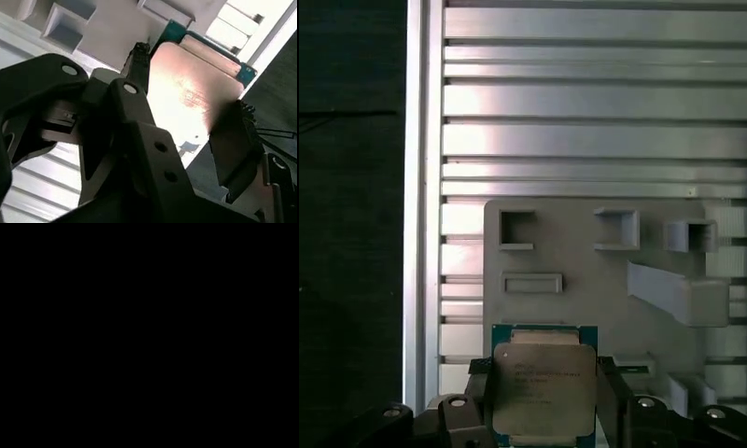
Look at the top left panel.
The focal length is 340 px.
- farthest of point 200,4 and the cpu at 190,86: Point 200,4.
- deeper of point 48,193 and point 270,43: Point 48,193.
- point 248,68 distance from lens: 5.6 in.
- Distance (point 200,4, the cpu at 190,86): 8.3 in.
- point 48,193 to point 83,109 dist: 16.3 in.
